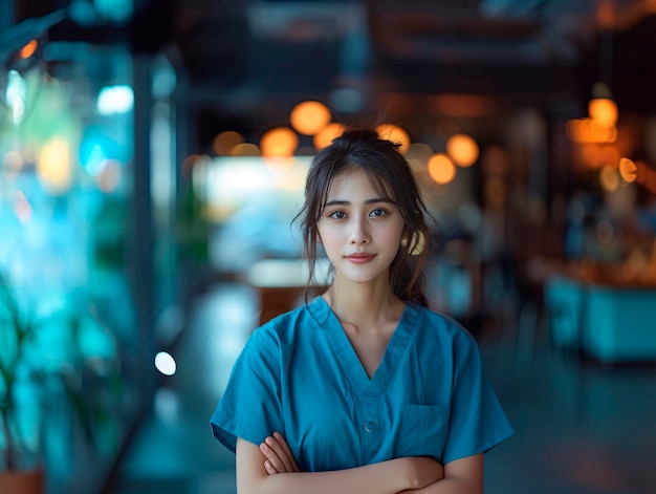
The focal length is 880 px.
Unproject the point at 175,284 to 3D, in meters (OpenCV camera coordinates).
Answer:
(-1.82, 0.45, 10.54)

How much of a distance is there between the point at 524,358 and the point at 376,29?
363 centimetres

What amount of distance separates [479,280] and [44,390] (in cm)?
666

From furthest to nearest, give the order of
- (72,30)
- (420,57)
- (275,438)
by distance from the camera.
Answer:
(420,57) > (72,30) > (275,438)

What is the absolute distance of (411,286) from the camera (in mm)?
1922

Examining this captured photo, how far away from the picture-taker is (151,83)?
276 inches

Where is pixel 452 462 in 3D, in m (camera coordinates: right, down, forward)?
(0.25, 0.43, 1.76)

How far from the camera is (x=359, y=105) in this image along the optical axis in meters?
13.0

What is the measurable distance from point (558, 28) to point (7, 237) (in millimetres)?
8047

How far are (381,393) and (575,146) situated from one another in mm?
13564

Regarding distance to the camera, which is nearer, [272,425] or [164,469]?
[272,425]

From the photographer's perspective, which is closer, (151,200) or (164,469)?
(164,469)

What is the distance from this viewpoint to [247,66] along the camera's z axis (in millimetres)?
9898

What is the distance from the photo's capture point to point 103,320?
4988 mm

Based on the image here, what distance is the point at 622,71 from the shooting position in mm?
8977

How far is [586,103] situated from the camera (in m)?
8.06

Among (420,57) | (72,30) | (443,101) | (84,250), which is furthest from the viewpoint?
(443,101)

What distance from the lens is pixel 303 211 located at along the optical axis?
1854 millimetres

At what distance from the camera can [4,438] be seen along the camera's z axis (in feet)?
9.89

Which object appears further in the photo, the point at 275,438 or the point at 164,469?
the point at 164,469

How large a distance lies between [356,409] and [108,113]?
4162 mm

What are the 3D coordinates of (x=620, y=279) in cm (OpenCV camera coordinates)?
(256, 28, 771)

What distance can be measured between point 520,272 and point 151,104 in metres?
4.64
